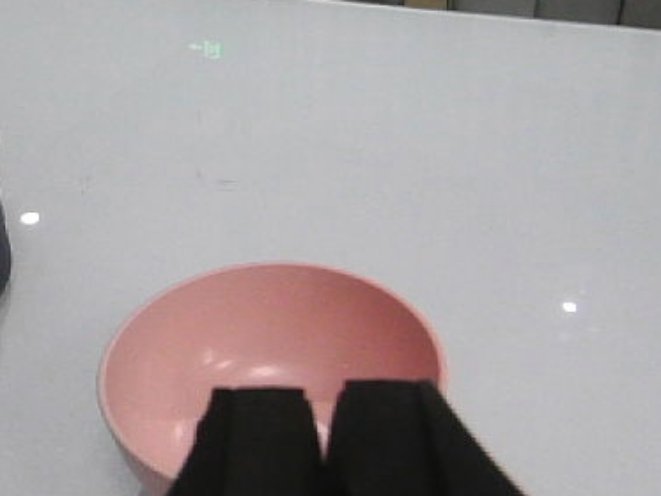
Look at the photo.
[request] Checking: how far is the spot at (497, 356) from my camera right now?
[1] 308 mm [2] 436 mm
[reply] 2
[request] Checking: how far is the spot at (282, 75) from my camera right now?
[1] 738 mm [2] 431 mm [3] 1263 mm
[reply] 1
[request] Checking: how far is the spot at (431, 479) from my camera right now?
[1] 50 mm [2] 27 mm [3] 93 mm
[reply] 3
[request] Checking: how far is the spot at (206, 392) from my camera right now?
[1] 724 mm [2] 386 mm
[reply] 2
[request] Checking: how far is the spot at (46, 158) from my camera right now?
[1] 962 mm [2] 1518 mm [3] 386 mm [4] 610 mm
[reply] 4
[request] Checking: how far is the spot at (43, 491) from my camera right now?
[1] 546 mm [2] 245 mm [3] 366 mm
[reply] 3
